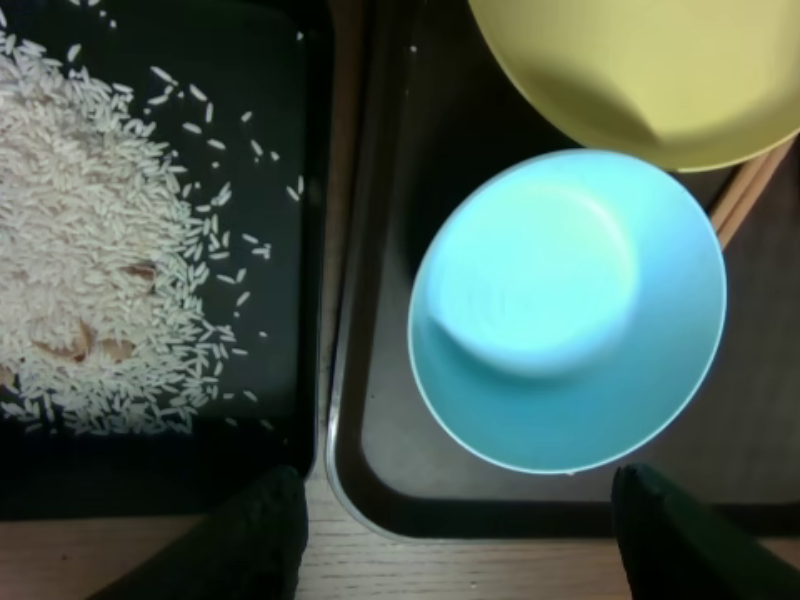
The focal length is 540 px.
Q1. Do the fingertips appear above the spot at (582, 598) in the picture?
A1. Yes.

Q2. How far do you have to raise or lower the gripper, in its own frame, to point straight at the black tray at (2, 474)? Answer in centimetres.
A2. Down 7.7 centimeters.

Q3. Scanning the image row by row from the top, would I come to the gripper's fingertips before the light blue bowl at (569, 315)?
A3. No.

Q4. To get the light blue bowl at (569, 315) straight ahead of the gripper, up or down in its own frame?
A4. Down.

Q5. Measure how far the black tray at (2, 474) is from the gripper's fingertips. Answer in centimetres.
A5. 20.6 centimeters.

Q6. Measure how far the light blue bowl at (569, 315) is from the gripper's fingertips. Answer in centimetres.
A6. 15.7 centimeters.

